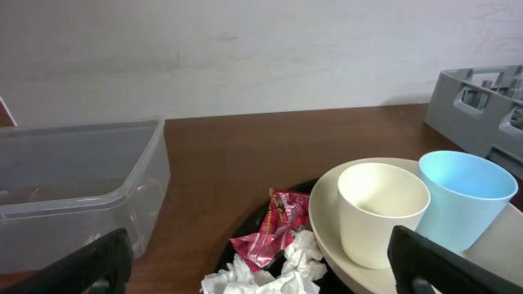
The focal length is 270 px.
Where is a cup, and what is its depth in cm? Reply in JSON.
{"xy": [384, 196], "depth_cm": 26.6}
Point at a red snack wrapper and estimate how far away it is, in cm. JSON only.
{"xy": [257, 246], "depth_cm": 27.2}
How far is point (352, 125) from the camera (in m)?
0.556
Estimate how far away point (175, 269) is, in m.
0.279
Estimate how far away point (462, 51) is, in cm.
58.7
